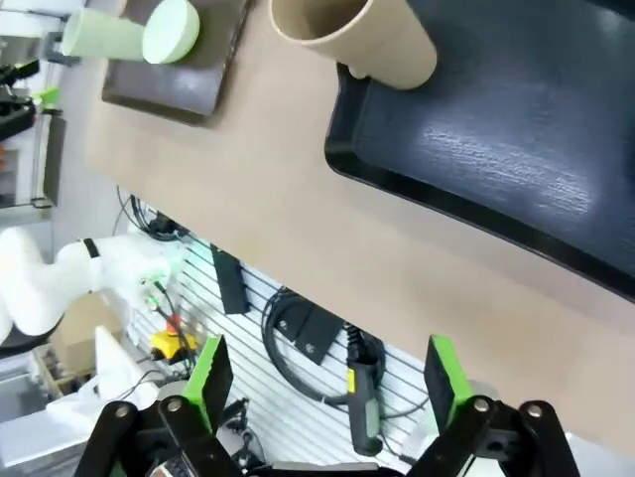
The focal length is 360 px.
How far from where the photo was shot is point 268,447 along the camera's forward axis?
2.372ft

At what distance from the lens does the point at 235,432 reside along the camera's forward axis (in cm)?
66.8

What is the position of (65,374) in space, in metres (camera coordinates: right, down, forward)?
(-2.063, 1.029, 2.254)

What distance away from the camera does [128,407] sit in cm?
8.9

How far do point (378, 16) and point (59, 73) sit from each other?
4.478 meters

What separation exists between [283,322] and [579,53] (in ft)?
1.928

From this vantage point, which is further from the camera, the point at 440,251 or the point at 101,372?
the point at 101,372

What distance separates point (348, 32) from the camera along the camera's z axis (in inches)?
7.58

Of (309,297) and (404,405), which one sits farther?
(404,405)

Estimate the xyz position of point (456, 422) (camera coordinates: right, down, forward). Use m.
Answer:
(0.036, 0.048, 0.085)

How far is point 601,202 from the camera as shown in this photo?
0.827 feet

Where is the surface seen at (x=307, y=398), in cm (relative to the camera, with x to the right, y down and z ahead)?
(-2.9, 28.9, 64.2)

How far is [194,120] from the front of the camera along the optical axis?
0.475 meters

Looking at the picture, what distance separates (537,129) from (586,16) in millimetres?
138

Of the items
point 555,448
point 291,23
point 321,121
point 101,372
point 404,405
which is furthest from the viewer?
point 101,372

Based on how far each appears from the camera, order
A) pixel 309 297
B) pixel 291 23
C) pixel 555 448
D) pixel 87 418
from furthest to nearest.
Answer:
1. pixel 87 418
2. pixel 309 297
3. pixel 291 23
4. pixel 555 448

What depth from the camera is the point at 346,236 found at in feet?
1.295

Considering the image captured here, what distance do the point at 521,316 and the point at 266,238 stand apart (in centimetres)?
31.1

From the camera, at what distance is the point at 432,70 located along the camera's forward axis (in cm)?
30.8

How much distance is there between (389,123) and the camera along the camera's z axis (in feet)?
1.144

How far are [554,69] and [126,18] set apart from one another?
0.770 m

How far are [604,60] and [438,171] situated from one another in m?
0.208

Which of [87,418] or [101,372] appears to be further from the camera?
[101,372]
